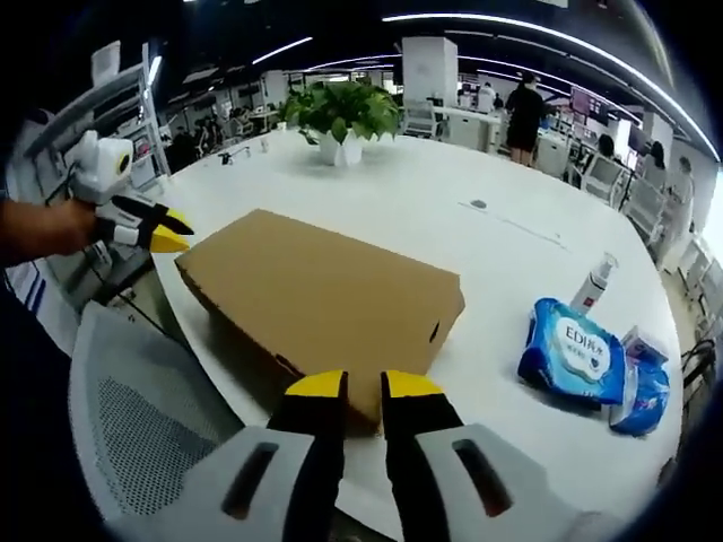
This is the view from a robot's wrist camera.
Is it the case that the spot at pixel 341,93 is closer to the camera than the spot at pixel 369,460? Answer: no
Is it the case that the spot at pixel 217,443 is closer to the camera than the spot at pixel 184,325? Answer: yes
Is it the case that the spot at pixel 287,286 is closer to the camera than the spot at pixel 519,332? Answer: yes
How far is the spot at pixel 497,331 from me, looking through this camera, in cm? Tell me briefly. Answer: Somewhere near 26.1 cm.
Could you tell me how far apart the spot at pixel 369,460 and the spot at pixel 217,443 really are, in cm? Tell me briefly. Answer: 15.5 cm or so.
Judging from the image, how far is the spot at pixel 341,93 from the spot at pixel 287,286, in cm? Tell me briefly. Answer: Around 59.9 cm.
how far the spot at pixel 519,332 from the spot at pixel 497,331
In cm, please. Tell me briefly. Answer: About 3.4 cm apart.
